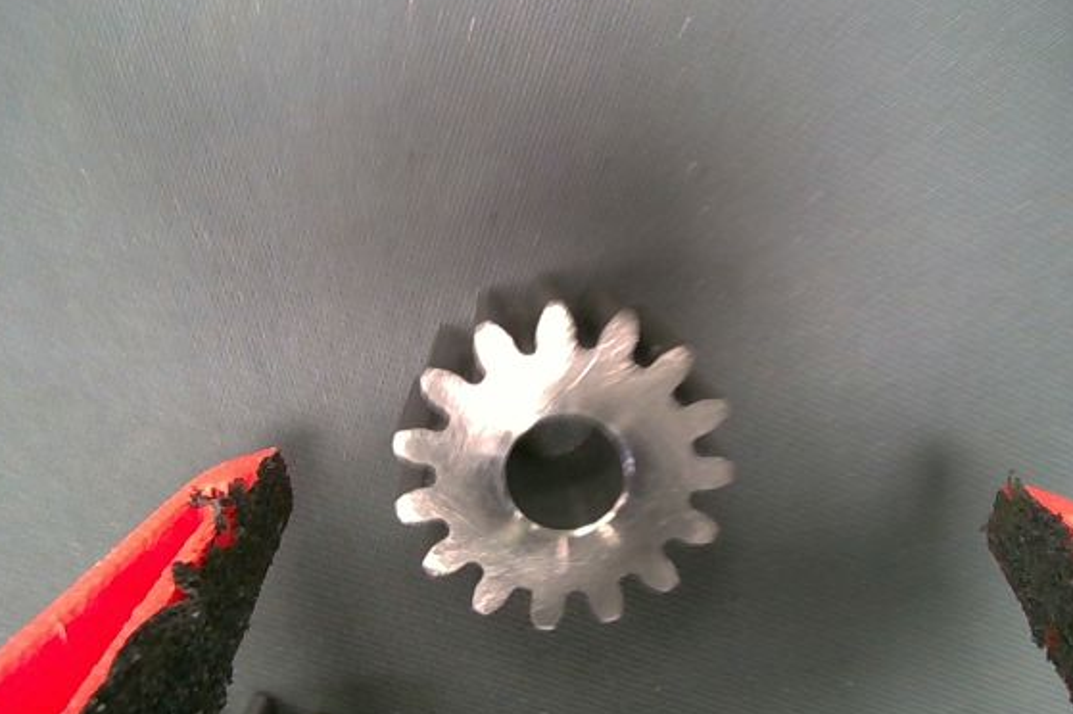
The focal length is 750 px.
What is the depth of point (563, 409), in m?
0.091
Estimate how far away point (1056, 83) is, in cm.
11.6
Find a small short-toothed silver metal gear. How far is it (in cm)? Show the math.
Location: (599, 384)
Edge pixels: (546, 308), (574, 591)
Size in pixels = √((574 - 546)² + (591 - 308)²) = 284 px
True size ≈ 3.6 cm
Distance = focal length · true size / size in pixels = 750 · 3.6 / 284 = 9.5 cm
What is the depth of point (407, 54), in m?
0.105
